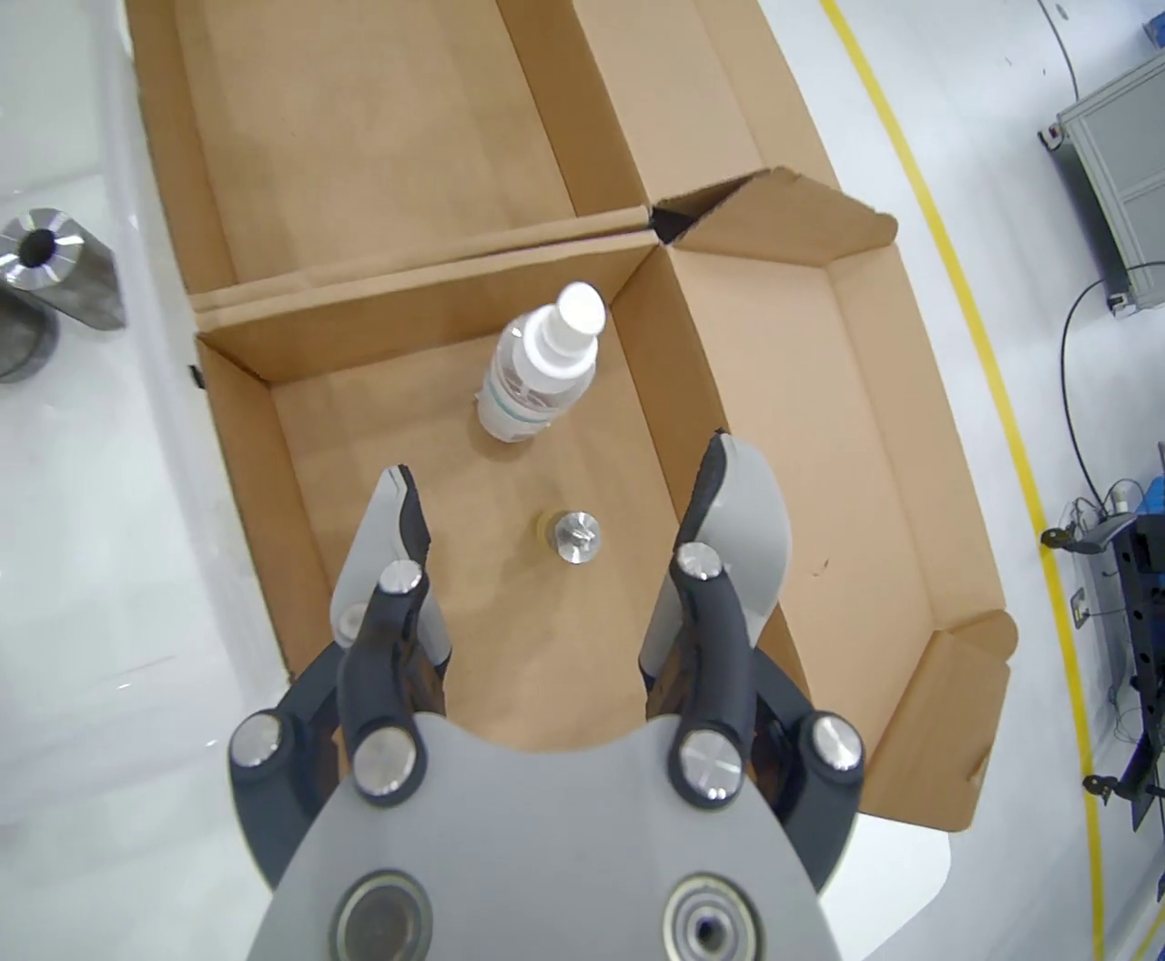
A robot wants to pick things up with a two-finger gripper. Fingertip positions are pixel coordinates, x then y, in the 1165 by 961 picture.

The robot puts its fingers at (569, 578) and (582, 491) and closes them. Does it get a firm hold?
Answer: Yes

